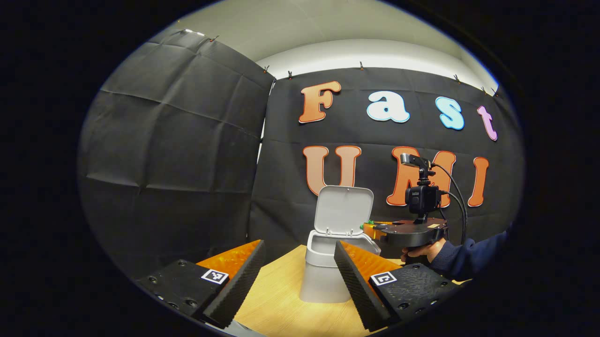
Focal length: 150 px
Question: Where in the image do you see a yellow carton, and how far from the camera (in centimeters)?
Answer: not in frame

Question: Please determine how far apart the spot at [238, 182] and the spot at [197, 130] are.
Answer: about 42.9 centimetres

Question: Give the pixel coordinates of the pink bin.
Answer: not found

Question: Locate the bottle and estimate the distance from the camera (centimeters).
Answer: not in this picture

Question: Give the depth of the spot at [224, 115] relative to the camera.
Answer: about 71.3 centimetres

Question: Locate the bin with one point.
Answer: [323, 281]

